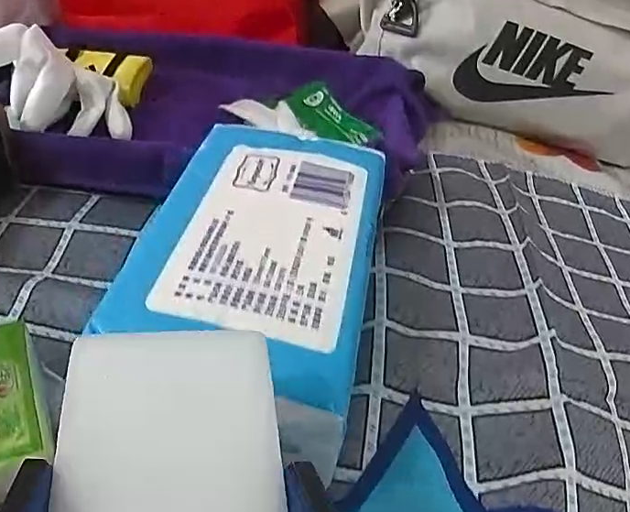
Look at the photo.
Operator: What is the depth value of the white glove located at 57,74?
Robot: Depth: 342 millimetres.
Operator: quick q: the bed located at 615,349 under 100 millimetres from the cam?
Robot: Nope.
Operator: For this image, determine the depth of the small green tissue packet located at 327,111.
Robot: It's 409 millimetres away.
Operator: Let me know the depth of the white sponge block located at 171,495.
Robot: It's 101 millimetres away.
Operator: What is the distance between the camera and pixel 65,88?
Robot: I'd say 346 millimetres.
